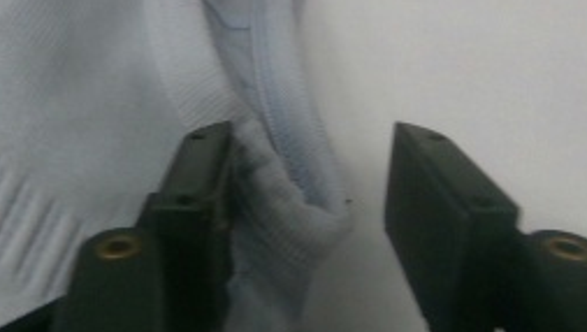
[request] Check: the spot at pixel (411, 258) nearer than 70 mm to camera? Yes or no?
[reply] no
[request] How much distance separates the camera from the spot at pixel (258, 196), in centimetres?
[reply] 11.6 cm
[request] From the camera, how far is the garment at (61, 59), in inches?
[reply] 5.8 in
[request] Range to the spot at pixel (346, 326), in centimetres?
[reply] 14.6 cm
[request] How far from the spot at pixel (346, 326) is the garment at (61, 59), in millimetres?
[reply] 116 mm
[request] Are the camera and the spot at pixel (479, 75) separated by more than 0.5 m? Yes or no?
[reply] no
